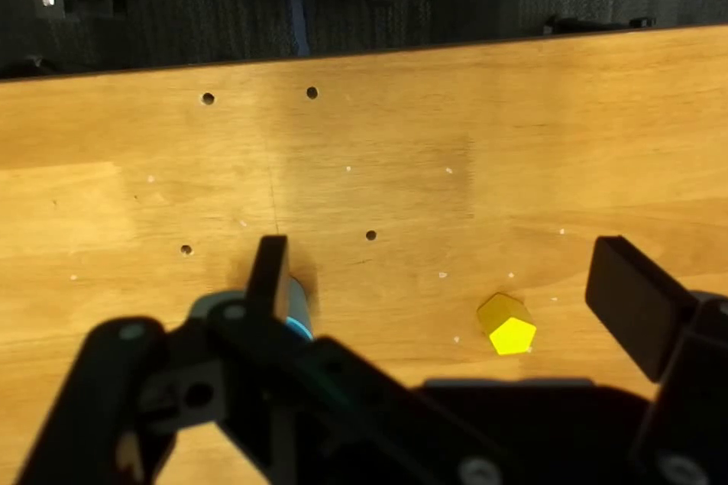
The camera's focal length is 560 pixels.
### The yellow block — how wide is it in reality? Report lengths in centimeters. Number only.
4.4

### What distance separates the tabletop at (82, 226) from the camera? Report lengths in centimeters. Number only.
48.1

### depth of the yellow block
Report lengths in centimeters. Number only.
50.1

